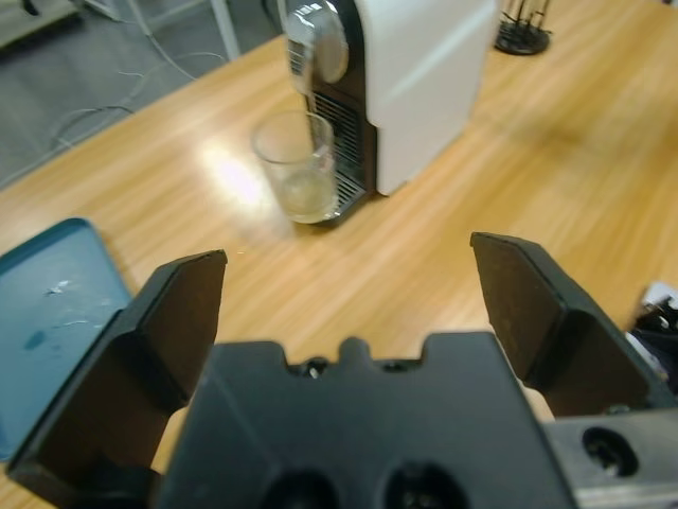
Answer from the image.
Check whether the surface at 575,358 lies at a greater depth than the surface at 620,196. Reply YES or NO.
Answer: NO
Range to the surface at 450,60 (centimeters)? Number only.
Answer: 31
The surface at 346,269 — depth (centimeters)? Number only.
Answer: 34
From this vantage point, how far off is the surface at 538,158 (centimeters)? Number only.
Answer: 41
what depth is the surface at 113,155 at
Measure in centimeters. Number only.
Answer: 45
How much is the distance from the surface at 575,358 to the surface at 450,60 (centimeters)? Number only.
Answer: 33
